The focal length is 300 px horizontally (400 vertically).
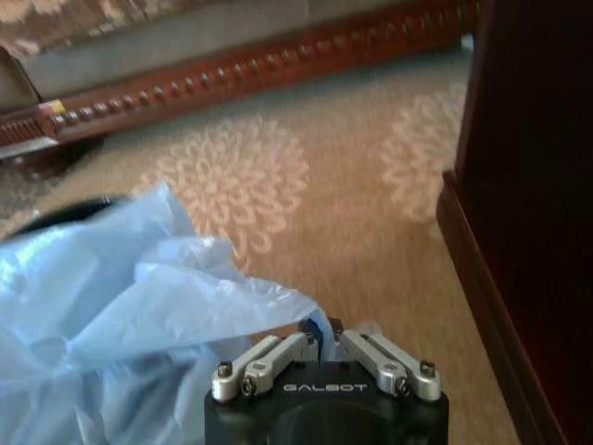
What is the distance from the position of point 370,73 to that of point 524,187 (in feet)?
1.708

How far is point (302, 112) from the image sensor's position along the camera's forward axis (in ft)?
2.609

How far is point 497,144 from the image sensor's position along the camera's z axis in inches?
16.06

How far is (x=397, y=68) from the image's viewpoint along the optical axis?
0.824 metres

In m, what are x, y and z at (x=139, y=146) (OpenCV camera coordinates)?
(-0.459, -0.176, 0.861)

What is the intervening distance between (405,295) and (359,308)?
0.229 feet

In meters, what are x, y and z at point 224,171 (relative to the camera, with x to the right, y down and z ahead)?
(-0.178, -0.101, 0.718)

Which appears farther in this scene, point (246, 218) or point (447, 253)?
point (246, 218)

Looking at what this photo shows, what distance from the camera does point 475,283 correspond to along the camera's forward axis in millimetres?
404

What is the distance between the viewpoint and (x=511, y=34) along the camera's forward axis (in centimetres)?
34.5

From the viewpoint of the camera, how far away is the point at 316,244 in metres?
0.546

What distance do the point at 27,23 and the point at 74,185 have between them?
0.335m

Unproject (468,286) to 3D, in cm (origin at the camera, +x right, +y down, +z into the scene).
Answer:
(23.9, 6.1, 42.6)

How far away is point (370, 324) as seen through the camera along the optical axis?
438 mm

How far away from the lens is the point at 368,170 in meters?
0.626

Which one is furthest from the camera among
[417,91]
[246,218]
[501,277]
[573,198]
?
[417,91]

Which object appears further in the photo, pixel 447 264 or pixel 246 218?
pixel 246 218

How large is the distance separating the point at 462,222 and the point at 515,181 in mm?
84

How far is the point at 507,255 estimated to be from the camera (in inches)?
14.73

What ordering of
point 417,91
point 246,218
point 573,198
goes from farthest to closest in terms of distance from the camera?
point 417,91, point 246,218, point 573,198

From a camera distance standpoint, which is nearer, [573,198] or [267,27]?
[573,198]

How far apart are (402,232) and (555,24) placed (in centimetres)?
27.9

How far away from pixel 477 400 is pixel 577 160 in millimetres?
301
